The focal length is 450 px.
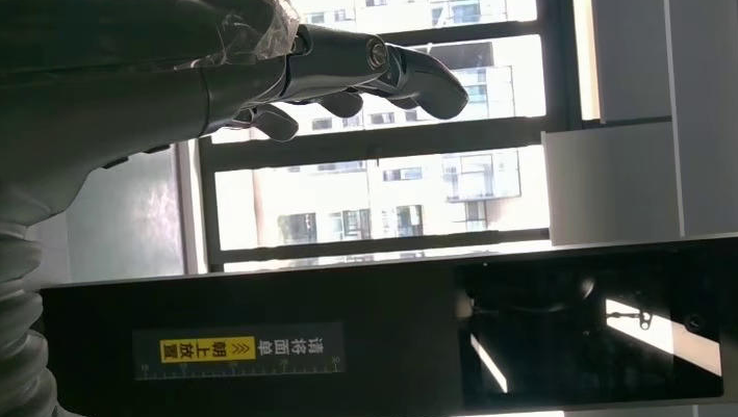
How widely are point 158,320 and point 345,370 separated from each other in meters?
0.183

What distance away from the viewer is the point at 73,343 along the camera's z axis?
16.22 inches

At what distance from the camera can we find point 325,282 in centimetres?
40.4

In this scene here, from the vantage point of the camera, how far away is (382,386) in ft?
1.300

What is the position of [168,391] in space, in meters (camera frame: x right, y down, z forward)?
(-0.190, 0.173, 0.405)

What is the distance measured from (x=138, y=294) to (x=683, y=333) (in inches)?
19.11

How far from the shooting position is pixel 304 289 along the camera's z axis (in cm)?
40.4

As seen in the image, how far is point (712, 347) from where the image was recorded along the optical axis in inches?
15.23

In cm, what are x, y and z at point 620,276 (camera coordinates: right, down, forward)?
(21.4, 5.8, 39.3)

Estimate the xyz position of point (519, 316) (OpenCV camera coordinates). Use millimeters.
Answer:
(130, 94, 395)

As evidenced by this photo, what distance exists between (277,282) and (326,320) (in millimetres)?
57

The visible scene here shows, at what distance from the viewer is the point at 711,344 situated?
0.387 m

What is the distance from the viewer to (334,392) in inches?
15.66

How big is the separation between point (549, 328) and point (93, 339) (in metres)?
0.423

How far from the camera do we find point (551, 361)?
391 millimetres

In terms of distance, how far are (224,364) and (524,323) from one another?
27.3 centimetres

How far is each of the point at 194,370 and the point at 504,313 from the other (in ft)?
0.945

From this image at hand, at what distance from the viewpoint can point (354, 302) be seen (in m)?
0.402
